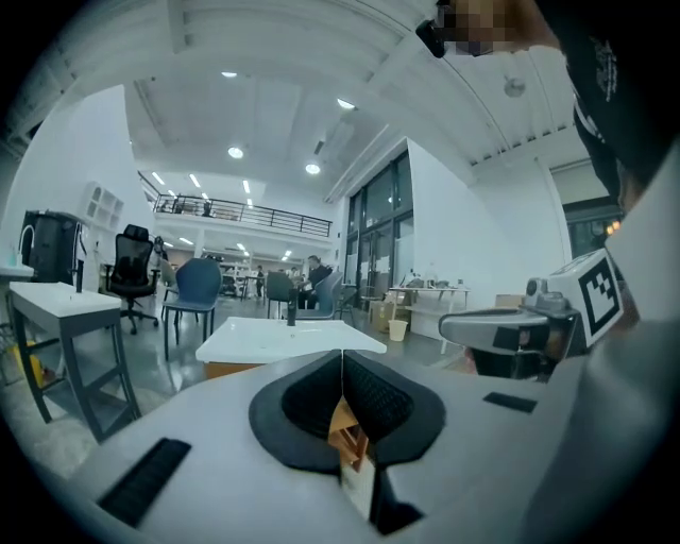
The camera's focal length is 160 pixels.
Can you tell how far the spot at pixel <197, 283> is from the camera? Roughly 116.0 cm.
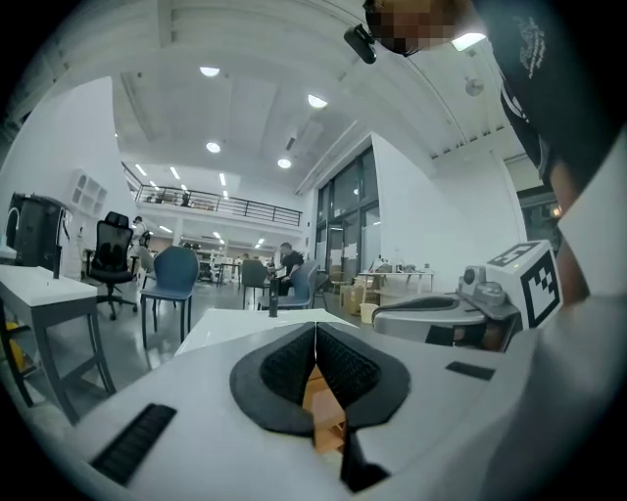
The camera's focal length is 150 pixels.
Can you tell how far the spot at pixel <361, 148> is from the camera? Roughly 406.5 cm.
